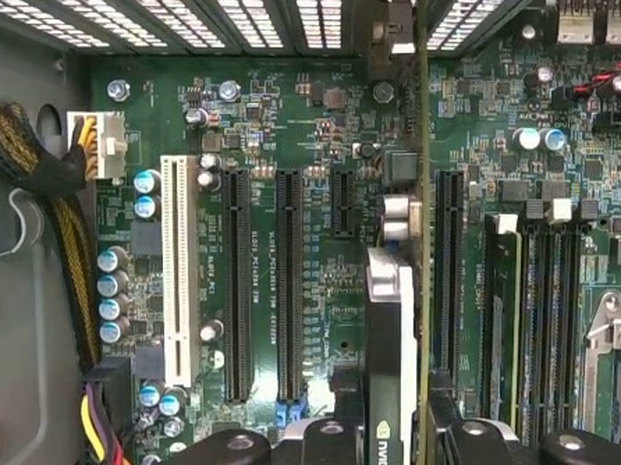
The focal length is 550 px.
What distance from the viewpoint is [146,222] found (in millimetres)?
214

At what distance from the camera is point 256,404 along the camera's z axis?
8.86 inches

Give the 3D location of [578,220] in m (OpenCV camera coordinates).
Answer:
(0.099, -0.004, 0.194)

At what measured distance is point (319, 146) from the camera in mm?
212

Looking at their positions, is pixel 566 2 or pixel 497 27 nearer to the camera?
pixel 497 27

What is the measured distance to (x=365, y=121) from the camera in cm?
21.0

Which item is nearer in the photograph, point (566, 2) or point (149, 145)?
point (566, 2)

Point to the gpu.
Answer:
[394, 322]

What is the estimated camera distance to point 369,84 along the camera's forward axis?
0.682ft

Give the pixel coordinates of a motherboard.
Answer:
(265, 114)

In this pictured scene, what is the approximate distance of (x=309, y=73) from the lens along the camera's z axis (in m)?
0.209

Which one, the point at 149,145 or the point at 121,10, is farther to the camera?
the point at 149,145

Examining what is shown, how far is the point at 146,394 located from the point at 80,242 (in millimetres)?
63

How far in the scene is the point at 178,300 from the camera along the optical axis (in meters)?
0.209

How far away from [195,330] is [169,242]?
0.036m

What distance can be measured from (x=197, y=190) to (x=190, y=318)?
0.048 metres

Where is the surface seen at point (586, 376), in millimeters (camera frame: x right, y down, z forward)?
(112, 59, 214)

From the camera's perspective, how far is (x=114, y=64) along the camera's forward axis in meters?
0.213

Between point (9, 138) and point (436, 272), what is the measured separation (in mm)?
148
